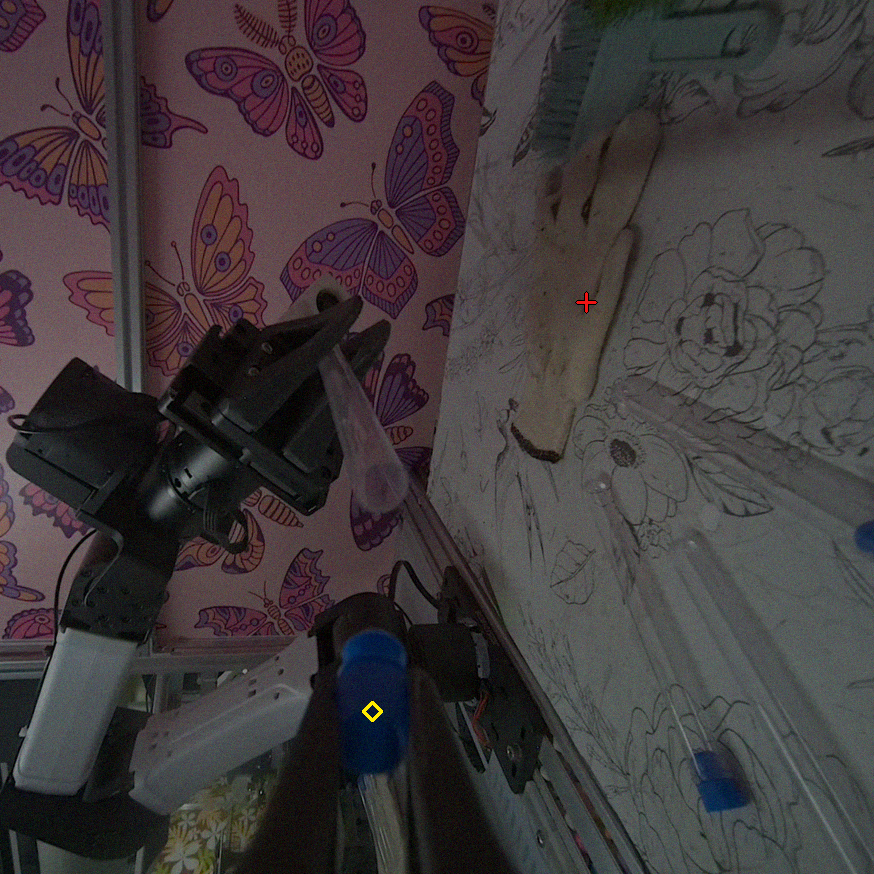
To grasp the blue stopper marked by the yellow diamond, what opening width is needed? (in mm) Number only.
12
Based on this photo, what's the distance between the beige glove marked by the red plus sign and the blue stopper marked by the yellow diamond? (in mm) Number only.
297
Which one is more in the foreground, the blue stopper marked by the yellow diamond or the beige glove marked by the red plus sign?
blue stopper
